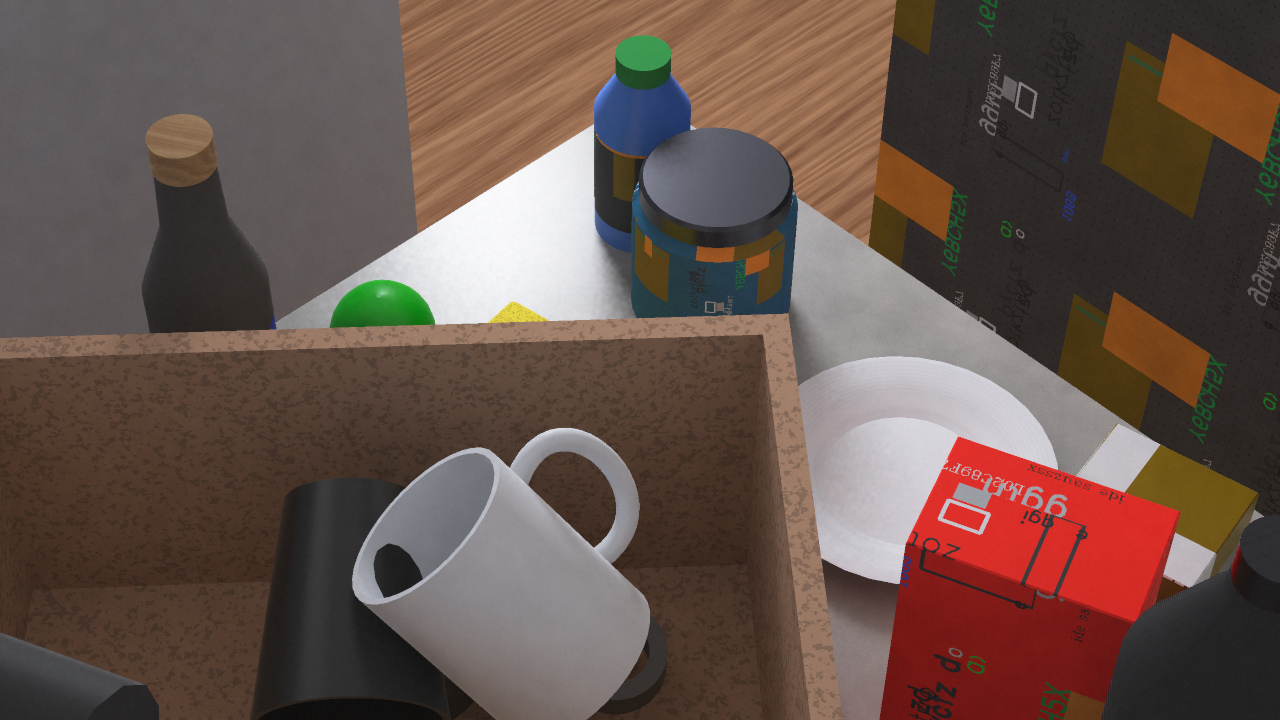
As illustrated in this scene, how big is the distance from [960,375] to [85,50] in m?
0.576

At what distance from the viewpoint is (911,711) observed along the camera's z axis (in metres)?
1.034

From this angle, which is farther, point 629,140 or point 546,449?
point 629,140

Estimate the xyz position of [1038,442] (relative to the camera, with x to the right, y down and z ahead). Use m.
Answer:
(0.207, 0.043, 1.216)

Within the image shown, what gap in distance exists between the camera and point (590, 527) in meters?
1.145

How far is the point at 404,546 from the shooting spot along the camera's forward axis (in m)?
1.004

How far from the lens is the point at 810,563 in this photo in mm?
963

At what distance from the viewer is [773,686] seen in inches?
41.54

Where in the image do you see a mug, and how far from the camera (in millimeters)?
(513, 583), 943 millimeters

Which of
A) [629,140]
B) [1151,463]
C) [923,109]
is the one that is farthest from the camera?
[923,109]

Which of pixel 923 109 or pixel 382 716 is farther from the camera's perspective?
pixel 923 109

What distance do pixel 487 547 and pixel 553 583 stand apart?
3.5 centimetres

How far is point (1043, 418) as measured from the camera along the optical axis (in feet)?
4.090

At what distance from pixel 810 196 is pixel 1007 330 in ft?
2.239

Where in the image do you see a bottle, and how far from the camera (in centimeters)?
(632, 129), 126.5 centimeters

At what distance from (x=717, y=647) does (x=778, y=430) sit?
16.8cm

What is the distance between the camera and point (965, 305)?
1.726 meters

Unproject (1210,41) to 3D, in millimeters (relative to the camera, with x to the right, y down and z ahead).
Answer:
(344, -192, 1411)

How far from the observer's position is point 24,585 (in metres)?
1.140
